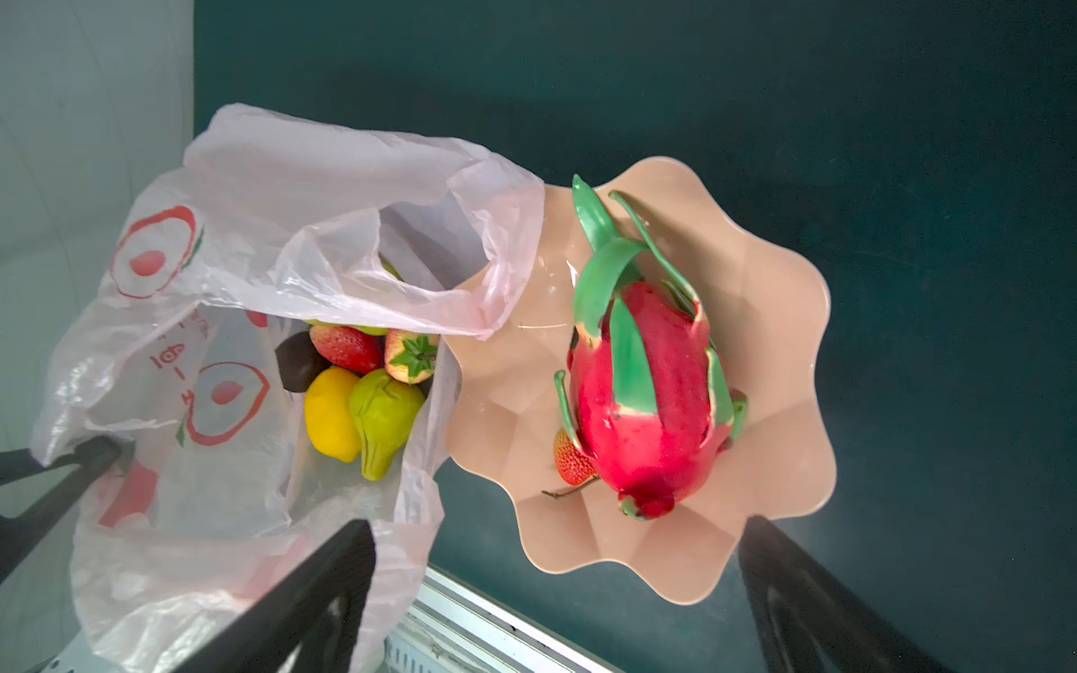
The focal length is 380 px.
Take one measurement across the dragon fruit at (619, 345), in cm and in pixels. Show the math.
Physical size: about 8.4 cm
Edge pixels: (556, 374), (702, 308)
Size in the image = sqrt((702 - 556)^2 + (374 - 308)^2) = 160 px
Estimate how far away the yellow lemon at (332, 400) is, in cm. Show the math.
Physical size: about 8.2 cm
Edge pixels: (331, 367), (334, 457)
Size in the image = sqrt((334 - 331)^2 + (457 - 367)^2) = 90 px
Depth = focal length * physical size / size in the image = 380 * 8.2 / 90 = 34.6 cm
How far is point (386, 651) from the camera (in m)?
0.41
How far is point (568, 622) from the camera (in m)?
0.32
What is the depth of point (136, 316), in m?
0.21
